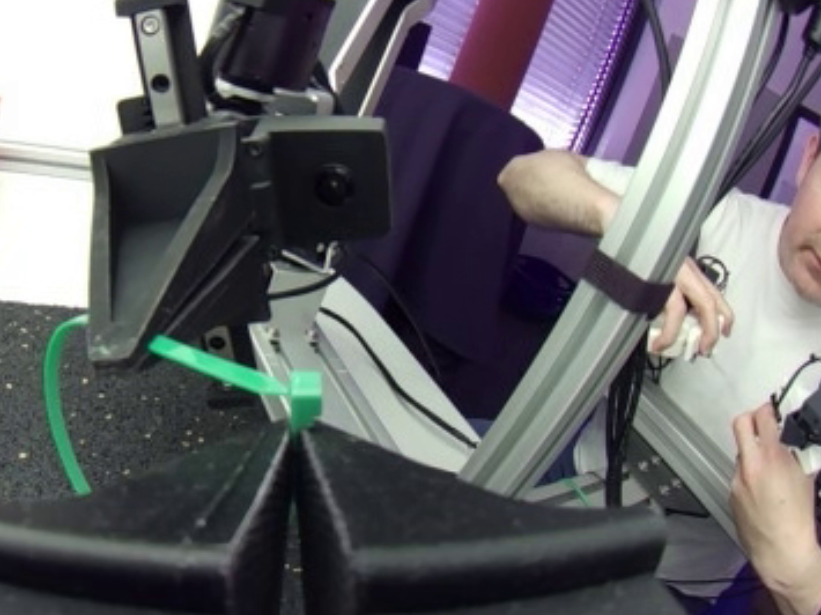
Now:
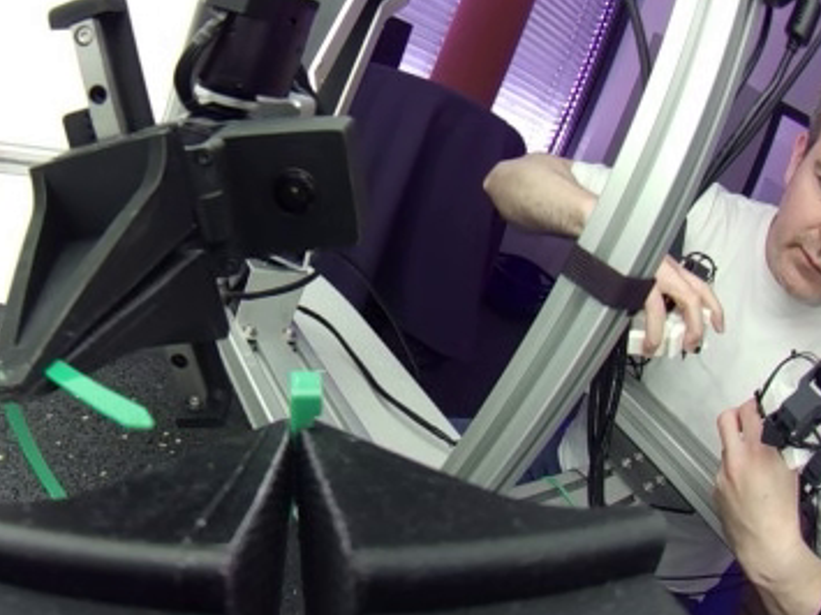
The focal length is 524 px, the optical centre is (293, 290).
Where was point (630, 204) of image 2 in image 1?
[652, 206]
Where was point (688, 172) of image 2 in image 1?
[708, 175]
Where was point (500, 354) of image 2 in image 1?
[518, 357]
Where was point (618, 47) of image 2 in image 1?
[636, 48]
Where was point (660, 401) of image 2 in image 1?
[677, 404]
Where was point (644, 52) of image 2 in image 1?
[662, 53]
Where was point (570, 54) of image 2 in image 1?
[588, 55]
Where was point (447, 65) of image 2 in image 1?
[466, 67]
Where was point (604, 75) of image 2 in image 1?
[622, 76]
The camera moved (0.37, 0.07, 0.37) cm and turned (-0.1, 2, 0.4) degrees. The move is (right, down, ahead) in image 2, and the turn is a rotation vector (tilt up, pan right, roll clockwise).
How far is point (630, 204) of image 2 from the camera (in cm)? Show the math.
In image 1: (652, 206)
Lens distortion: too large to triangulate
Estimated depth: about 17.6 cm
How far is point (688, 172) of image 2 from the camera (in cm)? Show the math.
In image 1: (708, 175)
Lens distortion: too large to triangulate
Estimated depth: about 15.9 cm
